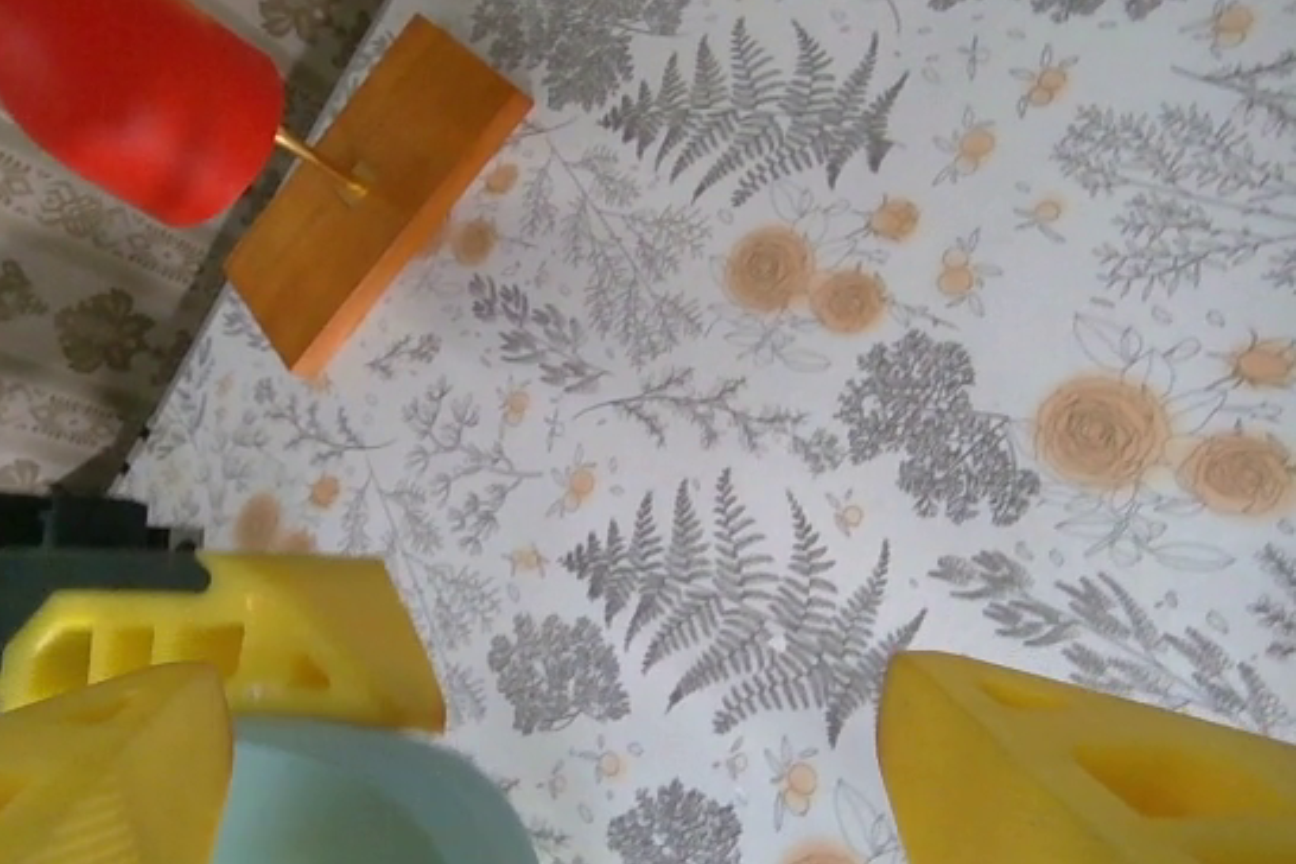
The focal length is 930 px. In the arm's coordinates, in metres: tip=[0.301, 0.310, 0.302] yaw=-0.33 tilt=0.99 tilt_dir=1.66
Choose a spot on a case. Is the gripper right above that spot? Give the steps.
Case: pixel (371, 839)
Going straight down, the gripper lands at: (1001, 745)
Gap right in the image ≈ -0.025 m
Gap up in the image ≈ -0.013 m
Image right, in the arm's axes = (cos(yaw), sin(yaw)) = (cos(-0.33), sin(-0.33)) = (0.946, -0.324)
Image up, in the arm's axes = (-sin(yaw), cos(yaw)) = (0.324, 0.946)
Move = gap right * image right + gap up * image up = -0.025 * (0.946, -0.324) + (-0.013) * (0.324, 0.946) = (-0.028, -0.004) m
Target = tip + move = (0.301, 0.310) + (-0.028, -0.004) = (0.273, 0.306) m
Length of the move = sqrt((-0.028)^2 + (-0.004)^2) = 0.028 m
Lined up (within 0.02 m)? 0.028 >= 0.02, so no
